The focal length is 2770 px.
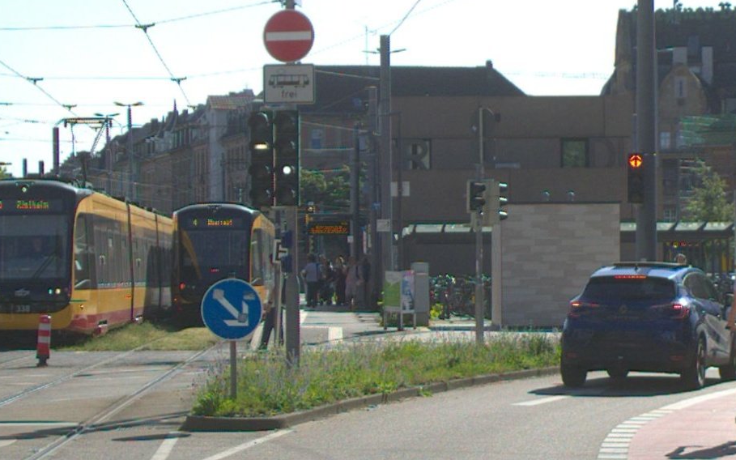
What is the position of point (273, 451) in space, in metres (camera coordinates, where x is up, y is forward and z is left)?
(-1.88, 23.72, 0.81)

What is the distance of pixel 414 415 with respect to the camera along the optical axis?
93.2 feet

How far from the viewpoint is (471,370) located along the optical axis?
114 ft

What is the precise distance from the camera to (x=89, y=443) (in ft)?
80.2

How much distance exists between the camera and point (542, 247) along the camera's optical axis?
62.8 m

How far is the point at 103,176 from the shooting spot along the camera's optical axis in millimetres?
59706

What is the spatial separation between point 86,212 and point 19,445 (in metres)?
32.9

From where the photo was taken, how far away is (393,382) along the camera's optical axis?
1240 inches

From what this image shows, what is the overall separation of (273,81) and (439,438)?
6.85 m

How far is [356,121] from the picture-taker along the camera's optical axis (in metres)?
31.2

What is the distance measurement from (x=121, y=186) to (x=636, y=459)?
44.7 meters

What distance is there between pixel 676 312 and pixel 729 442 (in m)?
9.39

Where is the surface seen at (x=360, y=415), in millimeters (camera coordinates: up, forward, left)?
(-1884, 28283, 77)

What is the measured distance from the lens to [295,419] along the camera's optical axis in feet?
86.5

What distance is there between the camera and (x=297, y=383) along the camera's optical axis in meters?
27.8

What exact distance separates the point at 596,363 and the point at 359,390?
6315 millimetres

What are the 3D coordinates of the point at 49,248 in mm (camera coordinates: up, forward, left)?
(-384, 58697, 6722)
